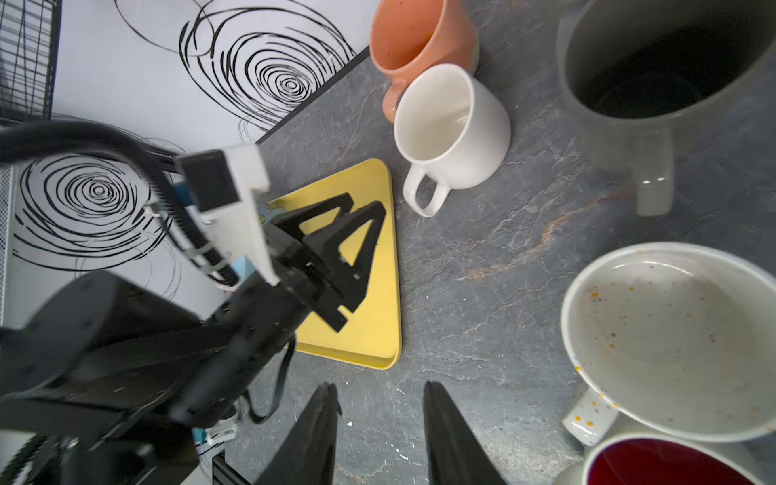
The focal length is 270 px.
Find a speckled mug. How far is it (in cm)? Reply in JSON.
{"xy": [669, 308], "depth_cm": 19.3}
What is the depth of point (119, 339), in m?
0.13
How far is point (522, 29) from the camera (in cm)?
27.4
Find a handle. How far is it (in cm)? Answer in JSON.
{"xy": [588, 421], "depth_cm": 15.9}
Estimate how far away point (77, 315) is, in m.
0.13
